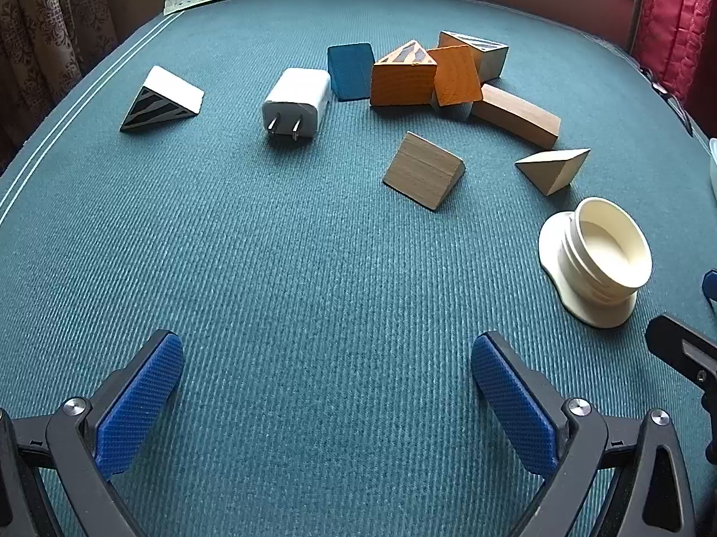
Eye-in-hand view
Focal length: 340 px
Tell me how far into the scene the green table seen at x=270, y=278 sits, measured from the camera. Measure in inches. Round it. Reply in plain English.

The green table seen at x=270, y=278 is at a depth of 5 inches.

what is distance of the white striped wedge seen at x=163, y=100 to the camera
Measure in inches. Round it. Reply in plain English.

The distance between the lens and the white striped wedge seen at x=163, y=100 is 8 inches.

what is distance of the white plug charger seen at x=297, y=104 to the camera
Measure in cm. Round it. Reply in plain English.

From where the picture was taken, the white plug charger seen at x=297, y=104 is about 17 centimetres away.

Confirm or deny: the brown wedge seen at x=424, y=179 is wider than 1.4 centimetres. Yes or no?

yes

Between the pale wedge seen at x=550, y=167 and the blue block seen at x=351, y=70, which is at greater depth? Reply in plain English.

From the camera's viewpoint, the farther of the pale wedge seen at x=550, y=167 and the blue block seen at x=351, y=70 is the blue block.

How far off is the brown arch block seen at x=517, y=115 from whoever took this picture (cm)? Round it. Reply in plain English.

The z-distance from the camera to the brown arch block seen at x=517, y=115 is 18 centimetres.

